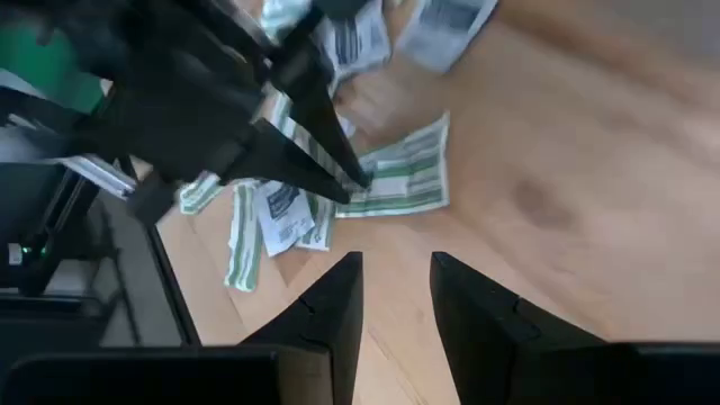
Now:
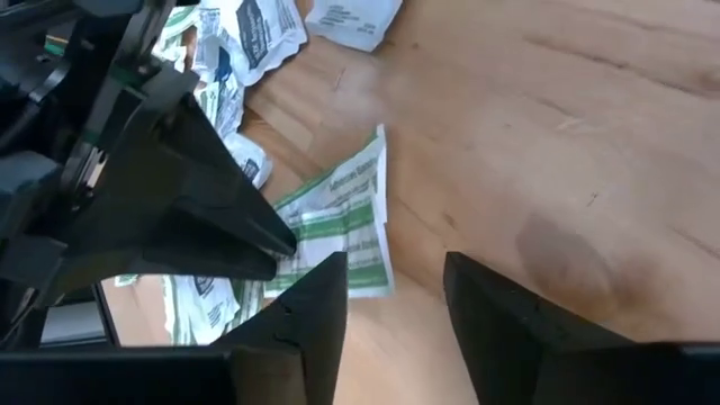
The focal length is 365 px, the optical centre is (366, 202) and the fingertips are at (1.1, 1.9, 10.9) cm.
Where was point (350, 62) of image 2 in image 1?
[422, 74]
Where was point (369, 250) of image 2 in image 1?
[428, 182]
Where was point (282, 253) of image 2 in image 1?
[355, 189]
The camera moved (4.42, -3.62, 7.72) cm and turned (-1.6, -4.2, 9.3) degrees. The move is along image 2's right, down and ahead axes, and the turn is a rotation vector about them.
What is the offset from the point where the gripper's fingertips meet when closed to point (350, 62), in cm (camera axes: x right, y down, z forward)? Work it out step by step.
Same point in image 1: (422, 74)
Lens distortion: small
Corrected for the turn = (422, 74) rotated by (1.6, 4.2, -9.3) degrees = (427, 51)
Parallax in x = 427 - 350 = 77 px
Pixels from centre = 427 - 366 = 61 px
Depth = (focal length * move right - pixels from centre * move ahead) / parallax = (365 * 4.42 - 61 * 7.72) / 77 = (1613.3 - 470.92) / 77 = 1142.38 / 77 = 14.8 cm
Right of the camera = (x - centre x) * depth / focal length = (350 - 366) * 14.8 / 365 = -0.6 cm
Down from the camera = (y - centre y) * depth / focal length = (62 - 202) * 14.8 / 365 = -5.7 cm
From the fingertips = (right, down, depth) - fingertips = (-0.6, -5.7, 14.8) - (1.1, 1.9, 10.9) = (-1.7, -7.6, 3.9) cm
Between the fingers? no
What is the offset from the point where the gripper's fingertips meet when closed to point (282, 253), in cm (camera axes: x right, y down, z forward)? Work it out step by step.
Same point in image 1: (355, 189)
Lens distortion: small
Corrected for the turn = (355, 189) rotated by (1.6, 4.2, -9.3) degrees = (379, 179)
Parallax in x = 379 - 282 = 97 px
Pixels from centre = 379 - 366 = 13 px
Depth = (focal length * move right - pixels from centre * move ahead) / parallax = (365 * 4.42 - 13 * 7.72) / 97 = (1613.3 - 100.36) / 97 = 1512.94 / 97 = 15.6 cm
Right of the camera = (x - centre x) * depth / focal length = (282 - 366) * 15.6 / 365 = -3.6 cm
Down from the camera = (y - centre y) * depth / focal length = (253 - 202) * 15.6 / 365 = 2.2 cm
From the fingertips = (right, down, depth) - fingertips = (-3.6, 2.2, 15.6) - (1.1, 1.9, 10.9) = (-4.7, 0.3, 4.7) cm
Between the fingers? no
